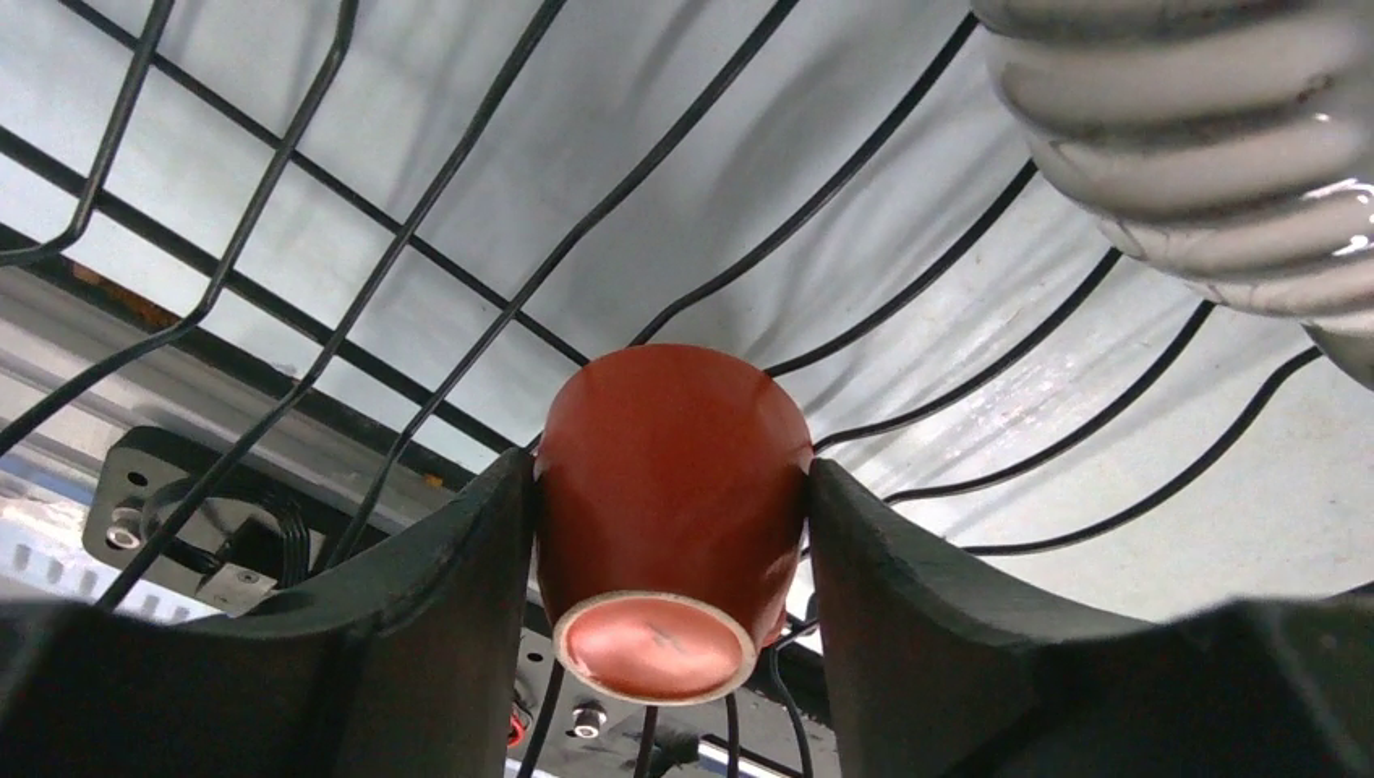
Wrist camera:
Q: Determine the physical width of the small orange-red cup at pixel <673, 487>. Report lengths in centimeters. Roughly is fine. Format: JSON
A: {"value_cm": 5}
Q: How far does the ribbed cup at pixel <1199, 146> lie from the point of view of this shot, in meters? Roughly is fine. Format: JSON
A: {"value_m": 0.06}
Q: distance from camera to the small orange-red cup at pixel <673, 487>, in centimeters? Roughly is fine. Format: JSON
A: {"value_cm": 12}
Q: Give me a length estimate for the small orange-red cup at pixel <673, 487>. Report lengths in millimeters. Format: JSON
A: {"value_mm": 70}
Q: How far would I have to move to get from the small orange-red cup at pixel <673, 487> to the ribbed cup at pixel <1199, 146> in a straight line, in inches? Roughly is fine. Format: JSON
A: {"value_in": 3}
